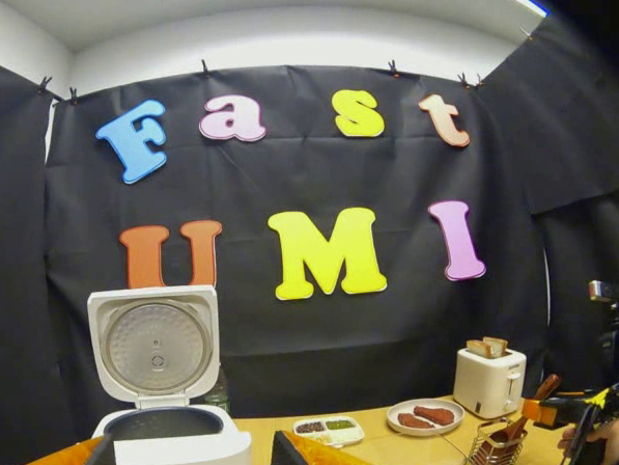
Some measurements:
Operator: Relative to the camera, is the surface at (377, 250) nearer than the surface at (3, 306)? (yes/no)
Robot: no
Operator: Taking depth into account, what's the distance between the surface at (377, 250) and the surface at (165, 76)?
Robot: about 1.128 m
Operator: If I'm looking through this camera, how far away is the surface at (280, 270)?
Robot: about 0.927 m
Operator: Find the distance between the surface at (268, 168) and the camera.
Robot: about 1.008 m
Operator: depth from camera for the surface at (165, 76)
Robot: about 1.171 m
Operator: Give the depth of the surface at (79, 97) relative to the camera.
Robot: about 0.974 m
